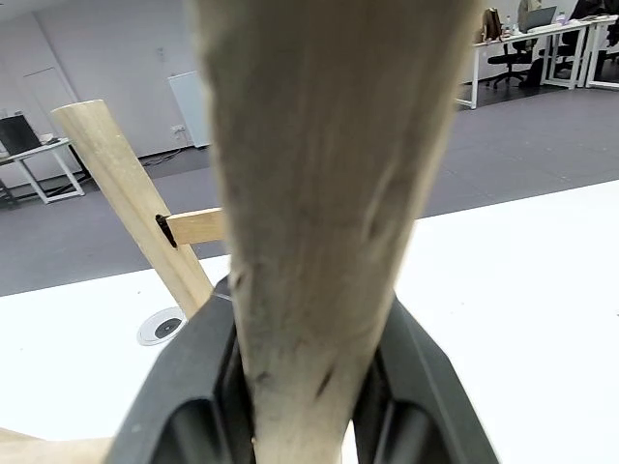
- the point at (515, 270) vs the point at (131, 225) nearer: the point at (131, 225)
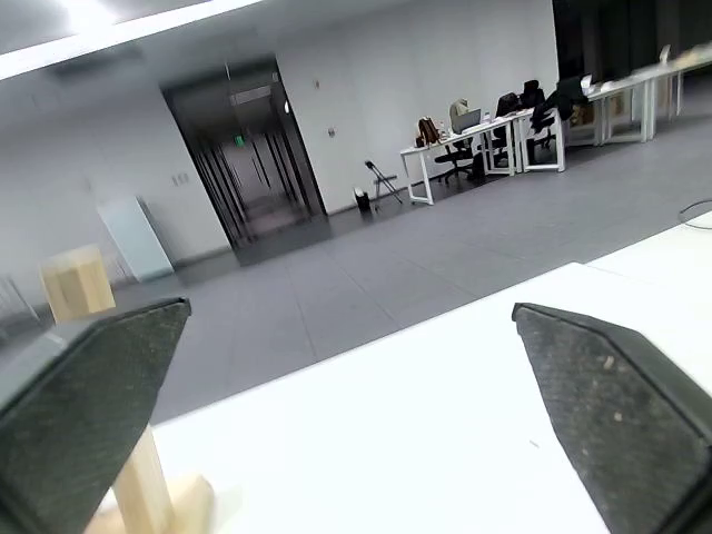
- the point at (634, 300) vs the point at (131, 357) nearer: the point at (131, 357)
